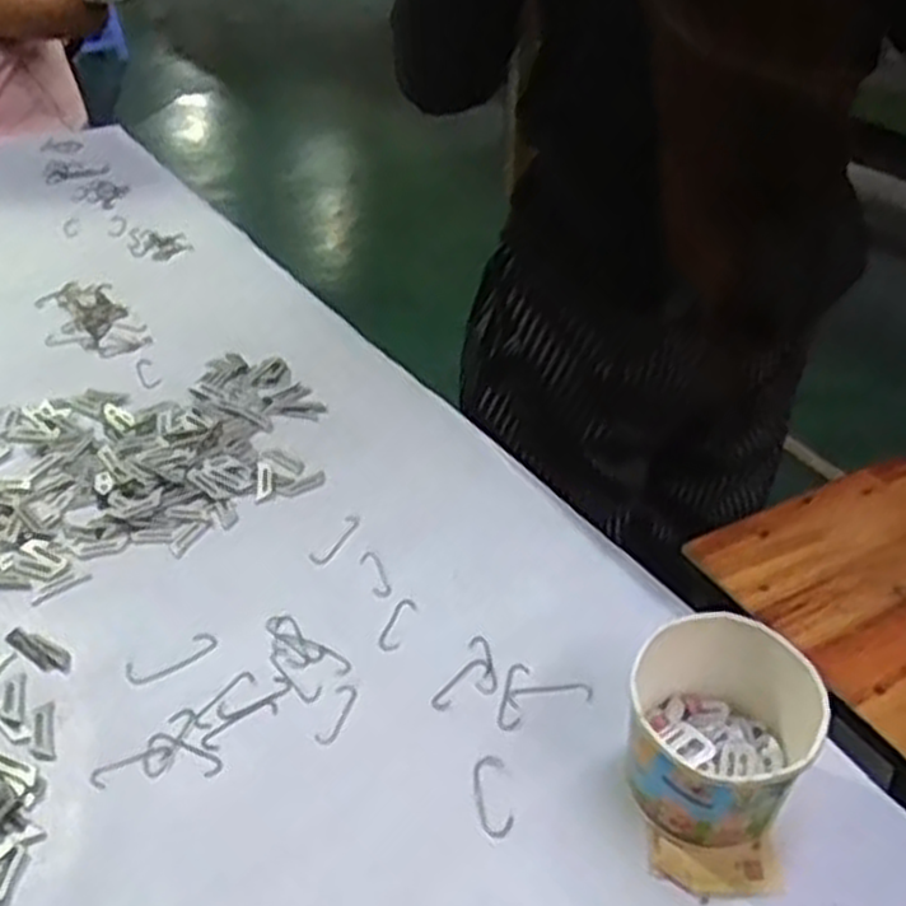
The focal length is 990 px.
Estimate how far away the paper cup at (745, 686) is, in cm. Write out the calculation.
Opposite edges: (727, 612), (727, 845)
Physical size ~ 11.4 cm
Apparent size = 845 - 612 = 233 px
Depth = focal length * physical size / apparent size = 990 * 11.4 / 233 = 48.4 cm
